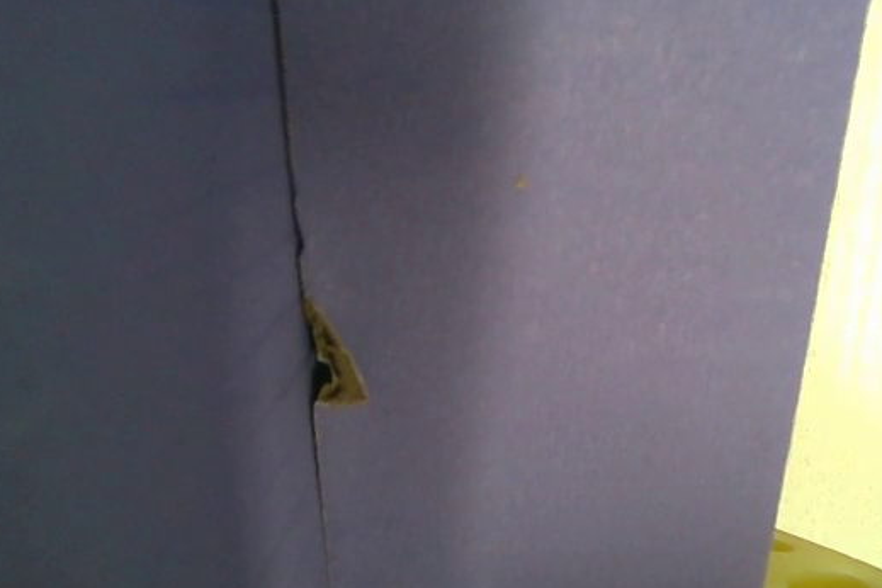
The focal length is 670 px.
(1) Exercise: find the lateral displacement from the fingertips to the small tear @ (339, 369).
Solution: Left by 1.7 centimetres.
